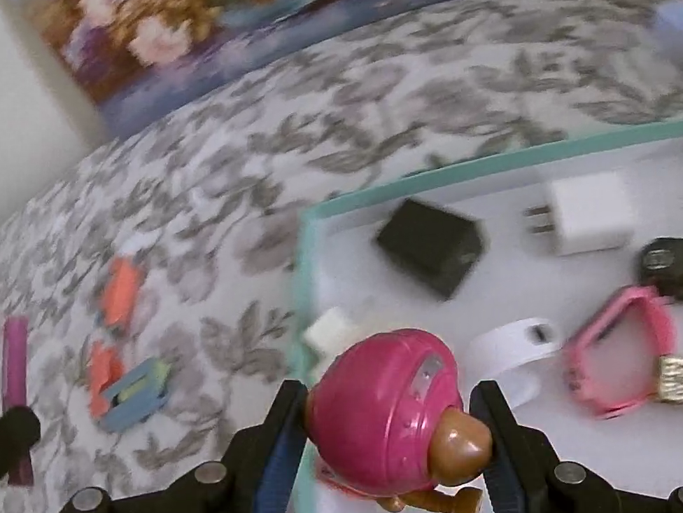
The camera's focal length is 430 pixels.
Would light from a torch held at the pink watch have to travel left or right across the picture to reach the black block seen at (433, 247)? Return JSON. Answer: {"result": "left"}
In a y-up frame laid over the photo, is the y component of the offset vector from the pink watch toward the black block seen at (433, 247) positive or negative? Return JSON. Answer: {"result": "positive"}
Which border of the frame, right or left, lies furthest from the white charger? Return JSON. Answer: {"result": "left"}
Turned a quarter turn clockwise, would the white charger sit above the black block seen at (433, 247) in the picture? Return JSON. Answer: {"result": "no"}
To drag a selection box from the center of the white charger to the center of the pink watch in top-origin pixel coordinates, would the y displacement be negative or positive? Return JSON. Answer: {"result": "positive"}
